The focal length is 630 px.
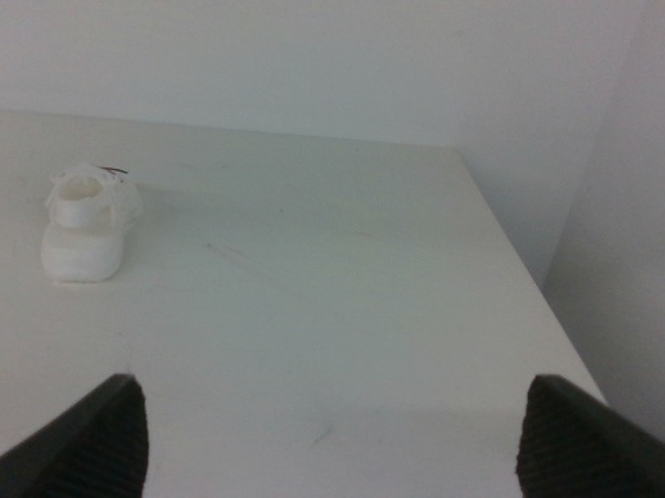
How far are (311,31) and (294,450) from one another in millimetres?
414

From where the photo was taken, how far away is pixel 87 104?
23.87 inches

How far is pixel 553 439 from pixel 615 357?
1.816 feet

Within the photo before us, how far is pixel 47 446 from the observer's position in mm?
85

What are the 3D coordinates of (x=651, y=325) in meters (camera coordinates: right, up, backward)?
(0.276, -0.066, -0.558)

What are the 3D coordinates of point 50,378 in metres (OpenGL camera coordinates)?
(-0.148, -0.068, -0.324)

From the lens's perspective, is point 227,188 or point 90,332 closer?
point 90,332

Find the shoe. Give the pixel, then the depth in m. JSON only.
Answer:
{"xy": [87, 227], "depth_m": 0.404}

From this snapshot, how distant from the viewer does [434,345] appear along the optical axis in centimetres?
39.3

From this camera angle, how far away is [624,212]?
614 millimetres

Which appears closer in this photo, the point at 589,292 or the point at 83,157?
the point at 83,157

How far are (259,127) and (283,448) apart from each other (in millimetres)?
401

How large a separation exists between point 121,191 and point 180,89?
209 millimetres

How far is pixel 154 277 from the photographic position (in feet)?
1.348

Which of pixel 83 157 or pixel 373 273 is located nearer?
pixel 373 273

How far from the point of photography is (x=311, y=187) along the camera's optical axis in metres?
0.554

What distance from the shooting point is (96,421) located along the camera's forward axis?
0.092m

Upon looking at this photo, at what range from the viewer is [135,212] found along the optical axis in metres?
0.470
